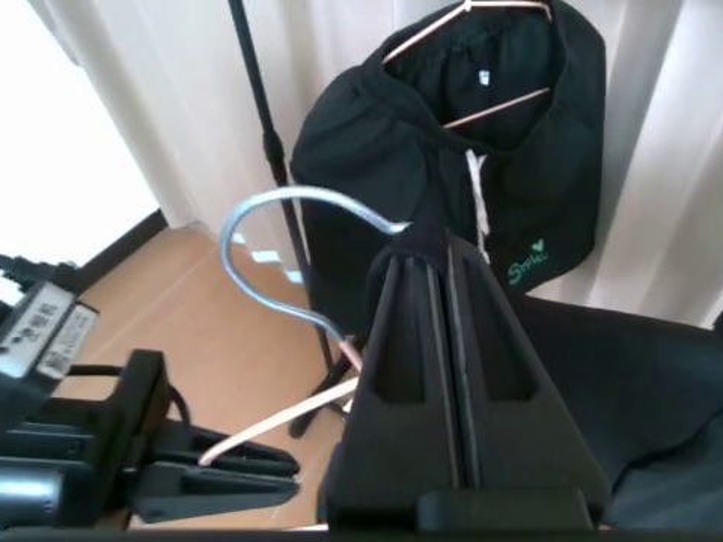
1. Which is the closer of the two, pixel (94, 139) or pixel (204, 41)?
Pixel (204, 41).
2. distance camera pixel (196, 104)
1.32m.
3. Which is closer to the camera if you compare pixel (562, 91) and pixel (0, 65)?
Pixel (562, 91).
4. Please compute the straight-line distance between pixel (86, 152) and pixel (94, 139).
0.05m.
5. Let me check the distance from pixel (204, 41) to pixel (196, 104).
0.23m.
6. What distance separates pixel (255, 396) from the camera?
1.44m.
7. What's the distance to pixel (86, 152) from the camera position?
1.53m.
